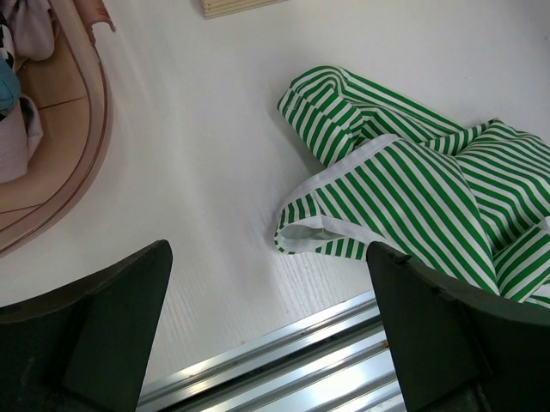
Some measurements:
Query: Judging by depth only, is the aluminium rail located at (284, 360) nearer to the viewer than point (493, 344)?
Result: No.
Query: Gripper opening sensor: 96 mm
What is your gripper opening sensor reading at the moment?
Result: My gripper opening sensor reads 96 mm.
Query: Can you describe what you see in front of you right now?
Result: I'm looking down at a pale work surface with a crumpled piece of cloth on the right and a container holding some fabric items at the upper left. A grooved metal profile runs along the bottom, and a bit of a light wooden object shows at the top edge. Two dark gripper fingers reach in from the lower corners.
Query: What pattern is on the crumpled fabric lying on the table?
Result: Green and white stripes
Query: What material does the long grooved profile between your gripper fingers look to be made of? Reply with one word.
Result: Metal
